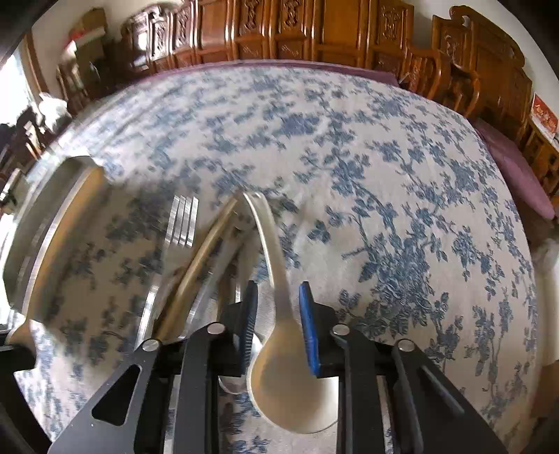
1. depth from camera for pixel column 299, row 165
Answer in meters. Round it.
0.20
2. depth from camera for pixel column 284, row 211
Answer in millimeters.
171
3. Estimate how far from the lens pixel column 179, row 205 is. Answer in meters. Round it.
0.18
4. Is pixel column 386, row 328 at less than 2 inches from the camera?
No
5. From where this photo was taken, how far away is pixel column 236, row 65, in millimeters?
799
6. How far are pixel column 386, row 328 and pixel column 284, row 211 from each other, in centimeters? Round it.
12
